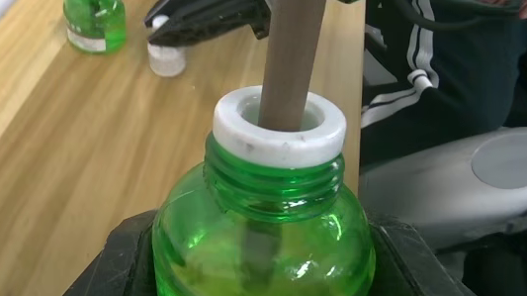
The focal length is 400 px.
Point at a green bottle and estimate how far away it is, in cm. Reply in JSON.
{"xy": [263, 248], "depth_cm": 6.6}
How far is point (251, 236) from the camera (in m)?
0.066
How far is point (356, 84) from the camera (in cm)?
33.7
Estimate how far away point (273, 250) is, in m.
0.066
